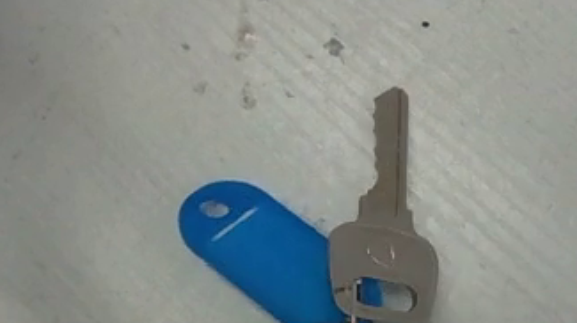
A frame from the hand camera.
Question: From the viewpoint of someone looking out from the camera, is the small silver key @ <380, 251> on their right or left? Format: JSON
Answer: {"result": "right"}

Question: If the small silver key @ <380, 251> is struck on the side facing toward the blue tag @ <244, 233>, which way does it get knocked from the camera's view, right or left? Format: JSON
Answer: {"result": "right"}

